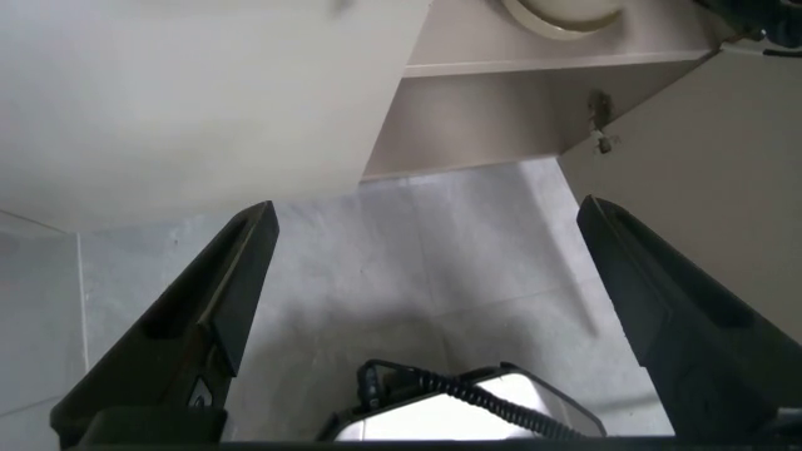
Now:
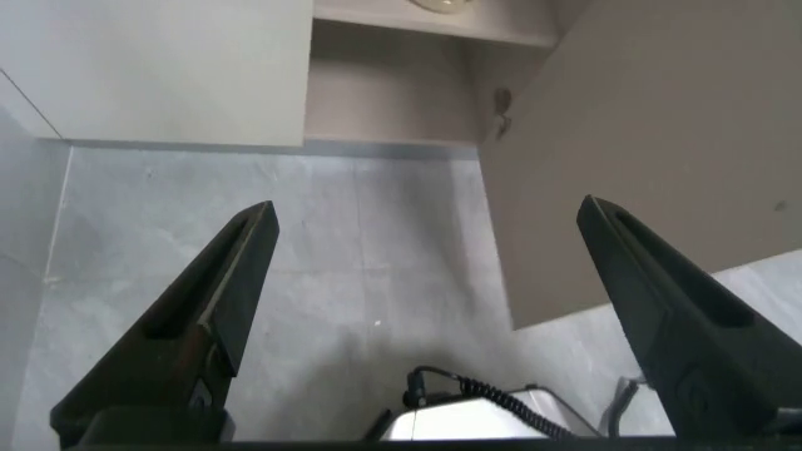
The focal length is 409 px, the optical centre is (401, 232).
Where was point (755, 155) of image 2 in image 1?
out of view
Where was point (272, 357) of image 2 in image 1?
hidden
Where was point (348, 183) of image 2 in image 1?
[406, 213]
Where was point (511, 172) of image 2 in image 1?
[613, 199]
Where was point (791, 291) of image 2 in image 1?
out of view
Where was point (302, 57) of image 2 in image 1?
[375, 125]
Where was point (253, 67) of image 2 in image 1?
[308, 143]
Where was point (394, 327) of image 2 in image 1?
hidden
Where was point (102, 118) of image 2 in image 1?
[113, 212]
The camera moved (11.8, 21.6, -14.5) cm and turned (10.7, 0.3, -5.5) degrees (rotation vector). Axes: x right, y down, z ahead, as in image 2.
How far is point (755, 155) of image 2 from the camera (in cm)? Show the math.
Same point in image 1: out of view, so can't triangulate
Estimated depth ≈ 41.5 cm
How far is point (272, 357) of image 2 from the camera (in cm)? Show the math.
Same point in image 1: hidden, so can't triangulate
Estimated depth ≈ 74.5 cm
